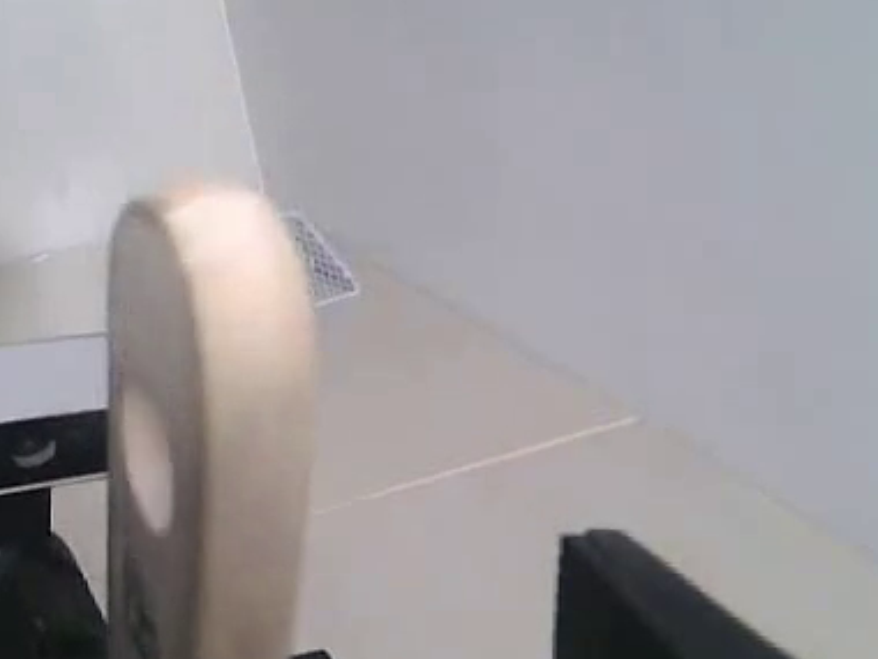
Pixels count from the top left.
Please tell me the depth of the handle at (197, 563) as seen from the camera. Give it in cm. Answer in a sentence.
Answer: It's 8.4 centimetres away.
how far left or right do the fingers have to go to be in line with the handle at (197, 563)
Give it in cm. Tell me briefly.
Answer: From here, 0.8 centimetres left.
